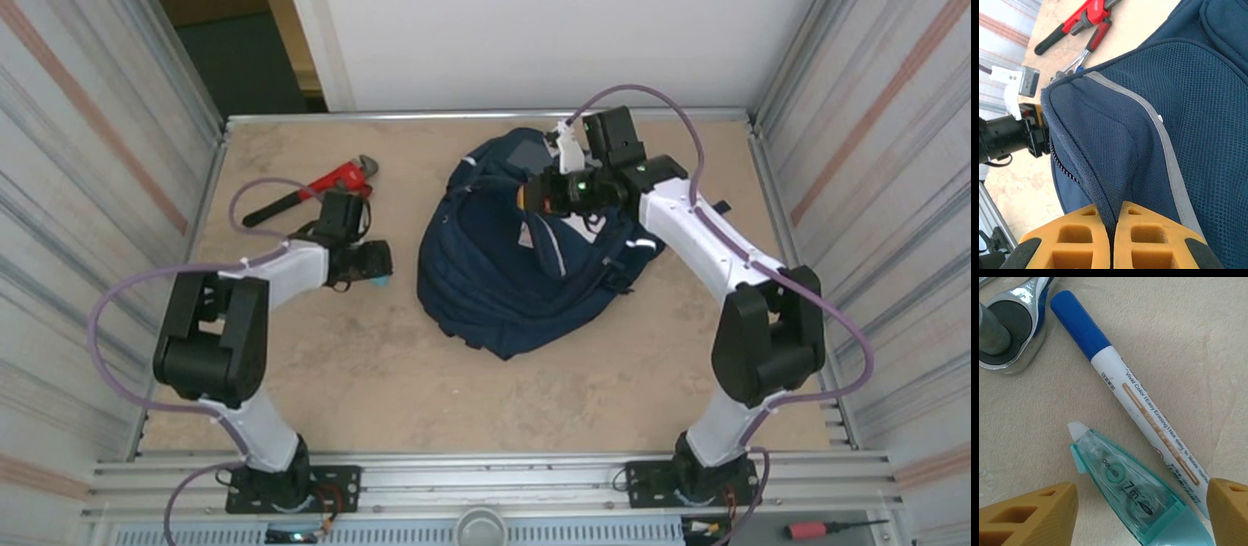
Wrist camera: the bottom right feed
(1) What length does the blue cap at pixel (1080, 324) have?
A: 13 centimeters
B: 7 centimeters
C: 3 centimeters
Solution: C
(2) Tell me the distance from the viewpoint to the teal correction tape at pixel (1134, 492).
A: 10 centimeters
B: 14 centimeters
C: 19 centimeters
Solution: A
